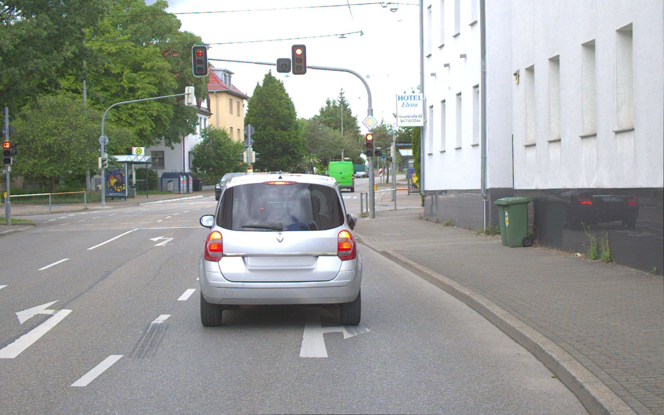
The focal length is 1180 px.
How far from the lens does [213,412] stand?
789cm

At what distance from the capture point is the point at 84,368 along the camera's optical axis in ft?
31.5

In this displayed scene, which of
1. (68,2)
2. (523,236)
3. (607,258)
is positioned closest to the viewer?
(607,258)

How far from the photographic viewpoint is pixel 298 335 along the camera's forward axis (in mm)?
11699

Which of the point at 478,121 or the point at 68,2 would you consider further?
the point at 68,2

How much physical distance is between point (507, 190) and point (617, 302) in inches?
551

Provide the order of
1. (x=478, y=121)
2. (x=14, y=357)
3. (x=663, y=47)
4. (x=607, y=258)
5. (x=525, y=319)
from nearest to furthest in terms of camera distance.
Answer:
(x=14, y=357), (x=525, y=319), (x=663, y=47), (x=607, y=258), (x=478, y=121)

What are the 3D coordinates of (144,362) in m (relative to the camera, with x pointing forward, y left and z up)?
(9.97, 1.56, -1.33)

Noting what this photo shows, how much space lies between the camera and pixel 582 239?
64.2 feet

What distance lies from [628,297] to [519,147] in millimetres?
13714

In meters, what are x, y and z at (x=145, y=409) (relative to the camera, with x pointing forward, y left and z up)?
(7.92, 1.23, -1.37)

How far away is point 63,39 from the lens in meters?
45.1

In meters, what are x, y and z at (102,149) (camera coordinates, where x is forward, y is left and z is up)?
(69.13, 13.25, 3.10)

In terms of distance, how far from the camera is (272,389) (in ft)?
28.4

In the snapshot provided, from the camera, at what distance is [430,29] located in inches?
1433

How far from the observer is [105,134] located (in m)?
68.8

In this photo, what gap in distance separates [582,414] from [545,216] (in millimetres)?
14811

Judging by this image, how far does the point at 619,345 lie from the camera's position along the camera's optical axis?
1003 cm

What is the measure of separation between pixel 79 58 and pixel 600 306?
32630 millimetres

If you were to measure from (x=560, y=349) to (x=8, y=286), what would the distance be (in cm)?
1036

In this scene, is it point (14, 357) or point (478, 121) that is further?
point (478, 121)

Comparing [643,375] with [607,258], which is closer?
[643,375]

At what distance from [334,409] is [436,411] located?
695mm
